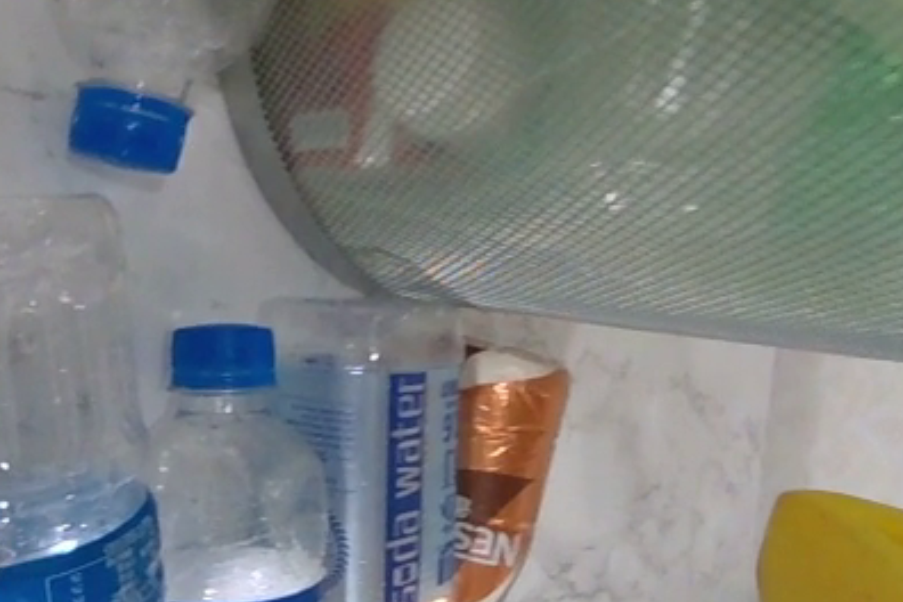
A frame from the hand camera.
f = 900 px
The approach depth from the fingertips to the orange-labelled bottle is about 16.4 cm.
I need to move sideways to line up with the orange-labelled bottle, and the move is 4.4 cm right.
